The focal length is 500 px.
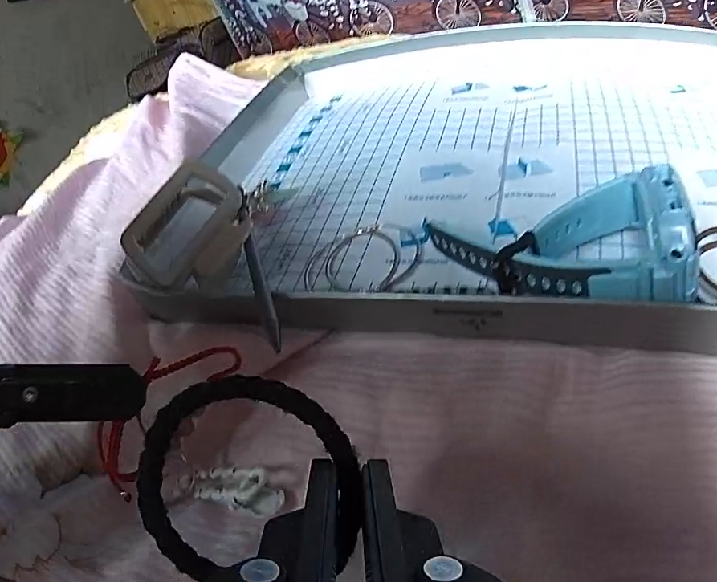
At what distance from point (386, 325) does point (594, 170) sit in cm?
13.3

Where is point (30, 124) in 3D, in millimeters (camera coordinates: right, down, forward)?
(-1378, -759, 1682)

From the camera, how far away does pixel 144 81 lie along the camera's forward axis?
4.126 feet

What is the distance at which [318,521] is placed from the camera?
3.44 inches

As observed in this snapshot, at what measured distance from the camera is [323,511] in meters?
0.091

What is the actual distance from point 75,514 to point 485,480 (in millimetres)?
147

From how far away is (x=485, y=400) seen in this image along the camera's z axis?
15.5cm

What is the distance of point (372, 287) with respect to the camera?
21.4 centimetres

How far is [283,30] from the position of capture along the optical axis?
1083 mm

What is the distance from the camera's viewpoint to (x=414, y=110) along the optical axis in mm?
310

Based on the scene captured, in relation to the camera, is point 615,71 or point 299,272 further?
point 615,71

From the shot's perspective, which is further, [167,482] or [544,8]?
[544,8]

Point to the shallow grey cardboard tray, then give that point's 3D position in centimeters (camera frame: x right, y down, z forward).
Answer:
[596, 332], at (7.9, 1.2, 15.0)

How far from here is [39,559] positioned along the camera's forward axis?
12.4 centimetres

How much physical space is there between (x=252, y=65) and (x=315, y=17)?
65.1 cm

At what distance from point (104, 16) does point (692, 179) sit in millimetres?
2496

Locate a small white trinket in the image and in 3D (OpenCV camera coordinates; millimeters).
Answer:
(234,485), at (-41, 63, 149)

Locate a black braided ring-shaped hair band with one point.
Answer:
[226,390]

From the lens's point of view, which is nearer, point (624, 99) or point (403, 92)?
point (624, 99)

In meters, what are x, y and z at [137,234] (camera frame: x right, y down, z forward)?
(-0.102, -0.028, 0.212)
